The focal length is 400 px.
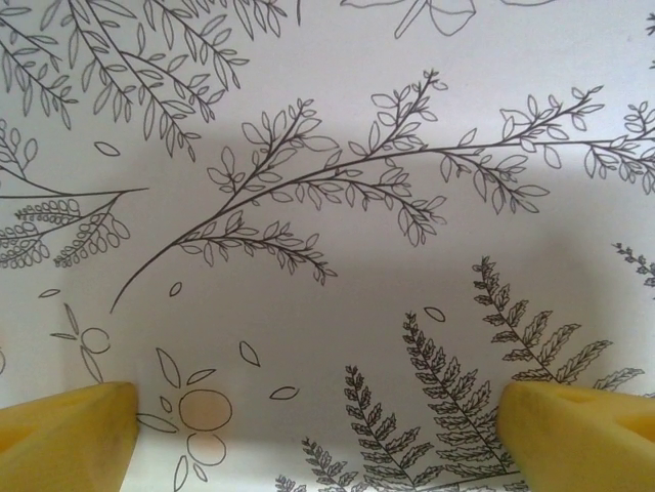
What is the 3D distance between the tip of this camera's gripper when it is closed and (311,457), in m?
0.02

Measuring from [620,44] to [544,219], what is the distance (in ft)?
0.12

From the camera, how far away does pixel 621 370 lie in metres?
0.09

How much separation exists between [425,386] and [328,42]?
0.253ft

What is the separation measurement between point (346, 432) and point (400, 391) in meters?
0.02

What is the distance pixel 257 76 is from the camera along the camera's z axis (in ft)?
0.27

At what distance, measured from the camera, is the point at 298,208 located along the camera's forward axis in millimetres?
86

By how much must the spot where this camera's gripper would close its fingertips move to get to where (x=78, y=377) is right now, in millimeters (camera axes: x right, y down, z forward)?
(-62, -3, 1)

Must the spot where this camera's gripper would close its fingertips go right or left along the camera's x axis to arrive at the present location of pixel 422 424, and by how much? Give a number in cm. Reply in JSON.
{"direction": "right", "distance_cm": 1.9}

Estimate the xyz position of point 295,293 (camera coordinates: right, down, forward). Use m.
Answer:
(-0.008, 0.010, 0.089)

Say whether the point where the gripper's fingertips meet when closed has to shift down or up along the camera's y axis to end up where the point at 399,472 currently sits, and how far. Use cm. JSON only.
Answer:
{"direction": "down", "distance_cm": 1.9}

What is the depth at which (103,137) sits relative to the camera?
0.09 metres

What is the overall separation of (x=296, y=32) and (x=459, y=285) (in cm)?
6.3

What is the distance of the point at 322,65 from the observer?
81 mm

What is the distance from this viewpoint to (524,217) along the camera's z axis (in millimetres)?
84

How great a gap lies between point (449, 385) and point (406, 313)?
0.065ft

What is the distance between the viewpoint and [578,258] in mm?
84

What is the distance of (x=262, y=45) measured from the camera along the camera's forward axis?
8.1 centimetres

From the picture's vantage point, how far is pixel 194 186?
86 millimetres

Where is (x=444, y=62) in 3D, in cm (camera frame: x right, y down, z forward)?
(2.3, -3.7, 8.0)

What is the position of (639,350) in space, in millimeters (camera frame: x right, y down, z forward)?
(68, 23, 87)

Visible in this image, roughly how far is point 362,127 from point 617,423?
7.1 cm
